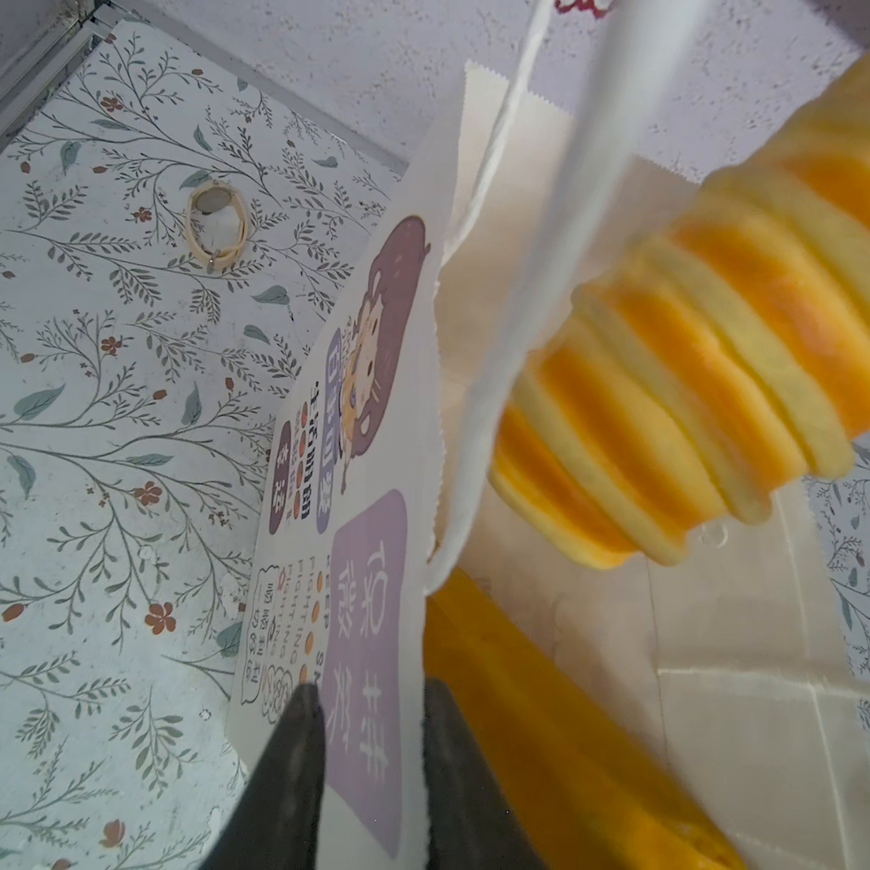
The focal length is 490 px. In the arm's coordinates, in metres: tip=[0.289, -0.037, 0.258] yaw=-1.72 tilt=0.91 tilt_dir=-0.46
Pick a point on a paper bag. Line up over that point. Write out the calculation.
Paper bag: pixel (368, 571)
Where the gripper would land: (370, 712)
Gap right in the image ≈ 0.001 m
Gap up in the image ≈ 0.025 m
Image right, in the arm's axes = (cos(yaw), sin(yaw)) = (cos(-1.72), sin(-1.72)) = (-0.149, -0.989)
Image up, in the arm's axes = (-sin(yaw), cos(yaw)) = (0.989, -0.149)
Move = gap right × image right + gap up × image up = 0.001 × (-0.149, -0.989) + 0.025 × (0.989, -0.149) = (0.025, -0.005) m
Target = tip + move = (0.289, -0.037) + (0.025, -0.005) = (0.314, -0.042) m
Distance to move = √(0.025² + (-0.005)²) = 0.025 m
Lined up already (within 0.02 m)? 0.025 ≥ 0.02, so no
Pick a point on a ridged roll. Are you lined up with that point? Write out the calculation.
Ridged roll: pixel (773, 340)
Where the gripper would land: (370, 712)
Gap right in the image ≈ 0.081 m
Gap up in the image ≈ 0.070 m
Image right, in the arm's axes = (cos(yaw), sin(yaw)) = (cos(-1.72), sin(-1.72)) = (-0.149, -0.989)
Image up, in the arm's axes = (-sin(yaw), cos(yaw)) = (0.989, -0.149)
Move = gap right × image right + gap up × image up = 0.081 × (-0.149, -0.989) + 0.070 × (0.989, -0.149) = (0.057, -0.091) m
Target = tip + move = (0.289, -0.037) + (0.057, -0.091) = (0.346, -0.128) m
Distance to move = √(0.057² + (-0.091)²) = 0.107 m
Lined up (within 0.02 m)? 0.107 ≥ 0.02, so no
